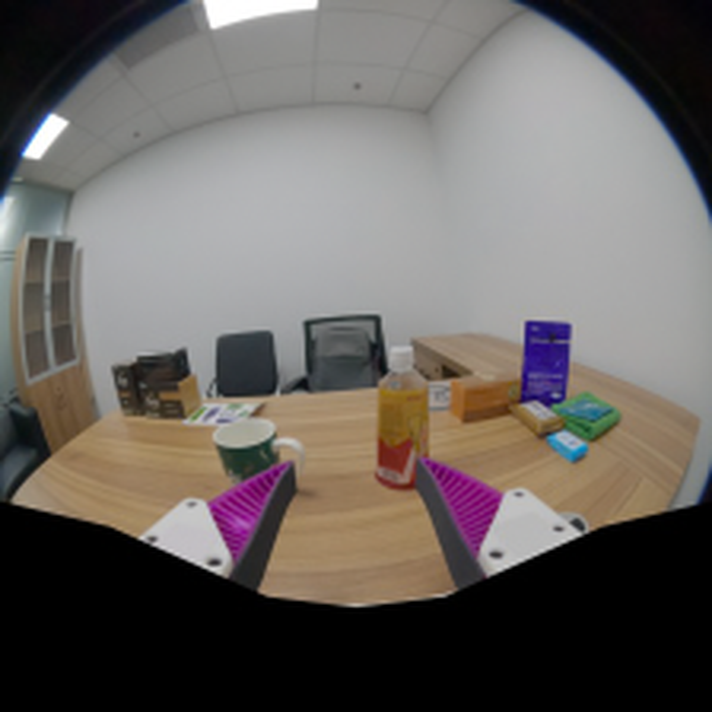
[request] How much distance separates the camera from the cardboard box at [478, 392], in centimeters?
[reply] 50.7 centimeters
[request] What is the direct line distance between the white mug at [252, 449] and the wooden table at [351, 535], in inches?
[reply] 6.0 inches
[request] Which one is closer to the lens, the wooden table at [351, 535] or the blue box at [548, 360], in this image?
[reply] the wooden table
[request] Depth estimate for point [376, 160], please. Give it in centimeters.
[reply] 155.9 centimeters
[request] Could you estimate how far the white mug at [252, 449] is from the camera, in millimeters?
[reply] 302 millimeters
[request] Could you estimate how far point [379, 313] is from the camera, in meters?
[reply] 1.784 meters
